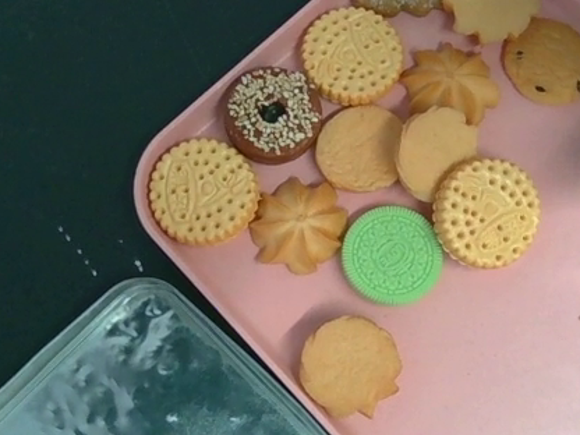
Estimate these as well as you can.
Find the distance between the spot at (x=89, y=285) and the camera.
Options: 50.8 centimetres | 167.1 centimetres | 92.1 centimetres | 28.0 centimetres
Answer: 28.0 centimetres
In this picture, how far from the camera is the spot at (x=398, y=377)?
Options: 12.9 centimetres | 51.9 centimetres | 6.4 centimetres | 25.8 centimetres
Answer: 25.8 centimetres
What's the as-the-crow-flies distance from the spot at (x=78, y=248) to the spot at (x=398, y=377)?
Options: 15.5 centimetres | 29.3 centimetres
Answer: 15.5 centimetres
